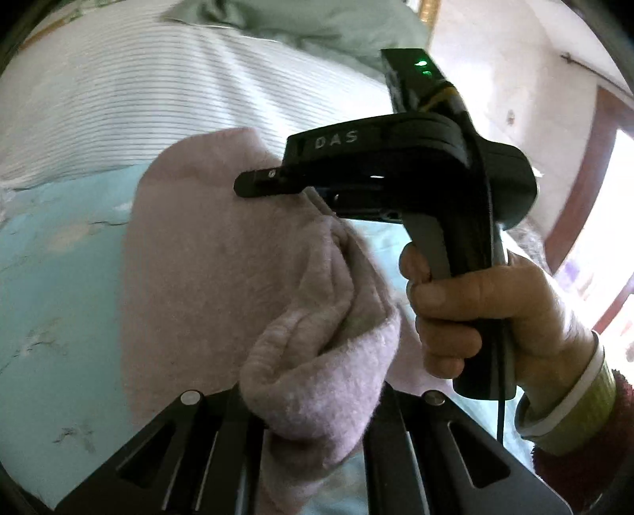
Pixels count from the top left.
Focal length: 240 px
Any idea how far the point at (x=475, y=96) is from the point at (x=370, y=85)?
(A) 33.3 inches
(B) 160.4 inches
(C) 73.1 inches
(A)
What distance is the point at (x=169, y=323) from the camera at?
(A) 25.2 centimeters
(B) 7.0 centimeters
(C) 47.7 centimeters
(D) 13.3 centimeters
(D)
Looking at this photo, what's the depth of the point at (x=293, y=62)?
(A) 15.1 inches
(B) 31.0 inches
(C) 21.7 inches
(A)
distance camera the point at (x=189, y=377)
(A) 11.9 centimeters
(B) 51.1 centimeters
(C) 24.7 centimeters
(A)
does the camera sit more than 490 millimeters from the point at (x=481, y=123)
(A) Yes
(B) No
(A)
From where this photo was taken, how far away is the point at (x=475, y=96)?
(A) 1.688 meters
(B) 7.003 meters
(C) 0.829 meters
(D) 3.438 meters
(C)
